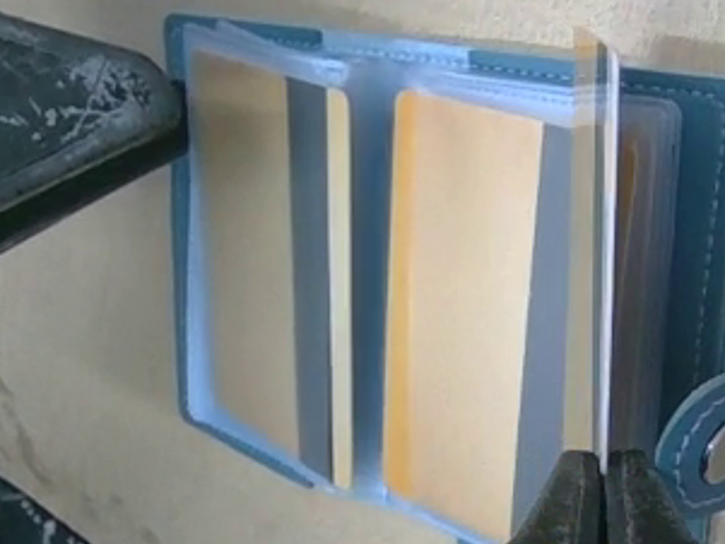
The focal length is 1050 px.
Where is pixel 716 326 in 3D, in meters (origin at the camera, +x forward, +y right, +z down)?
(0.168, 0.059, 0.009)

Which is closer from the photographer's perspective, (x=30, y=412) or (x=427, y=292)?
(x=427, y=292)

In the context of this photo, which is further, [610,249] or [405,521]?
[405,521]

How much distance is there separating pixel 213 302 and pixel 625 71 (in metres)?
0.118

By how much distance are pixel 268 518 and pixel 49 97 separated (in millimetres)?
131

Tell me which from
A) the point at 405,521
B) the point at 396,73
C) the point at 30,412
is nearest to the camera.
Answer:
the point at 396,73

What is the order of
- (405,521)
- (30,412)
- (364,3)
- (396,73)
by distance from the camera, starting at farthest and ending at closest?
(30,412) → (405,521) → (364,3) → (396,73)

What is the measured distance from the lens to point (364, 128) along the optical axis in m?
0.206

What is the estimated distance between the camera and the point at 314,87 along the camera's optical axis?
0.699 feet

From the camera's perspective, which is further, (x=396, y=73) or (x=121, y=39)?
(x=121, y=39)

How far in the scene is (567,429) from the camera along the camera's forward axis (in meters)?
0.183

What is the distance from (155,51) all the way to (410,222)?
10.9 centimetres

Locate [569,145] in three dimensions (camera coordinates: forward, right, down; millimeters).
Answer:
(172, 34, -21)

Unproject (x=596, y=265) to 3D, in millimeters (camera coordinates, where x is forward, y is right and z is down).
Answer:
(168, 38, -1)

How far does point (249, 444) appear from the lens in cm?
25.7

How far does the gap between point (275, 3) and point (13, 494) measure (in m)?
0.231

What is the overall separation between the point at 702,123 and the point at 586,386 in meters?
0.049

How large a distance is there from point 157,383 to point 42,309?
6.3 centimetres

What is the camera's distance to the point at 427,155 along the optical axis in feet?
0.643

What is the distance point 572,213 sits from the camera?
0.174 meters

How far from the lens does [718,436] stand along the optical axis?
0.493ft

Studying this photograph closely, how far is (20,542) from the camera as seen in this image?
1.317 feet

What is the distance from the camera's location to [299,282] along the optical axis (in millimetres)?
227
